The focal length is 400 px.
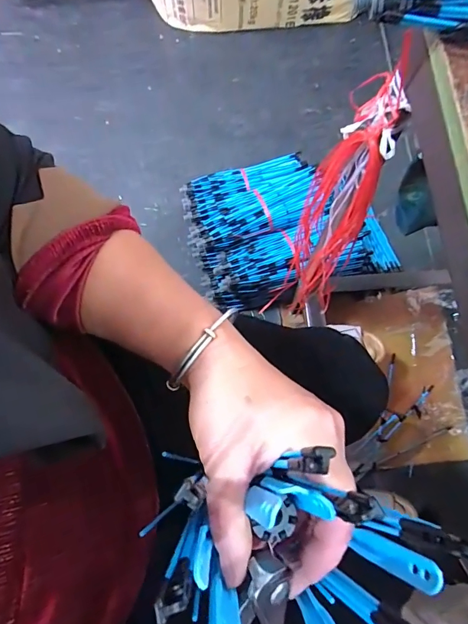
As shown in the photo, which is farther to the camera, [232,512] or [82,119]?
[82,119]

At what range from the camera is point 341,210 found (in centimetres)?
51.2

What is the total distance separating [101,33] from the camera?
134.3 cm

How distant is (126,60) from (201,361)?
4.670ft

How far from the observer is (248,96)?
49.68 inches

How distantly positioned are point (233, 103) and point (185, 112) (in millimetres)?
151

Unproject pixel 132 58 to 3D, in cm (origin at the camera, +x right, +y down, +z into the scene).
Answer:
(-33.3, -83.0, 130.5)

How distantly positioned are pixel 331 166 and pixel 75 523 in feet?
1.530

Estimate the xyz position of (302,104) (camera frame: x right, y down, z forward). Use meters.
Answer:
(0.216, -0.652, 1.254)

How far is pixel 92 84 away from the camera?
4.293 feet

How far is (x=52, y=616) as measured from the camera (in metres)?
0.199

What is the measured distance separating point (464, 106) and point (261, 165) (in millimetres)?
818

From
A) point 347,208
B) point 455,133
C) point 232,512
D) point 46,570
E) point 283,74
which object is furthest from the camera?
point 283,74

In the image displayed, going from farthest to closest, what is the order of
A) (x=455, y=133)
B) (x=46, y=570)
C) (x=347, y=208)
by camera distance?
(x=347, y=208), (x=455, y=133), (x=46, y=570)

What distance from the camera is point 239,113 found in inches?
48.46

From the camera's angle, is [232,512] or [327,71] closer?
[232,512]

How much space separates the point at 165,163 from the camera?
1163mm

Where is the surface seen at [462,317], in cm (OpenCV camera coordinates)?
(59.6, 1.5, 104.1)

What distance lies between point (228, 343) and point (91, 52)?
4.945 feet

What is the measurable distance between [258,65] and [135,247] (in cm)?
132.3

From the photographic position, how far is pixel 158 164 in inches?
46.12

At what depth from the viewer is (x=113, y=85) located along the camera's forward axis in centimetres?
128.6
